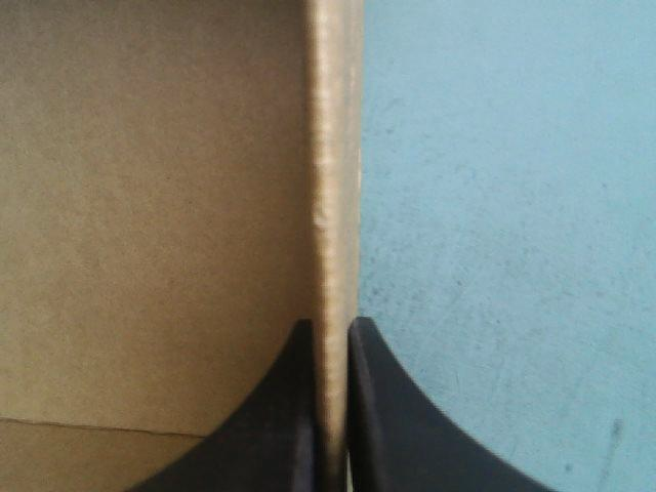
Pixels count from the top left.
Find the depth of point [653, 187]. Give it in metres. 0.330 m
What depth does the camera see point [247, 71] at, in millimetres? 151 mm
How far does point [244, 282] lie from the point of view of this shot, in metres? 0.167 m
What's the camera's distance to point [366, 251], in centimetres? 31.2 cm
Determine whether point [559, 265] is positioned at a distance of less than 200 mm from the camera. No
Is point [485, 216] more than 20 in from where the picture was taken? No
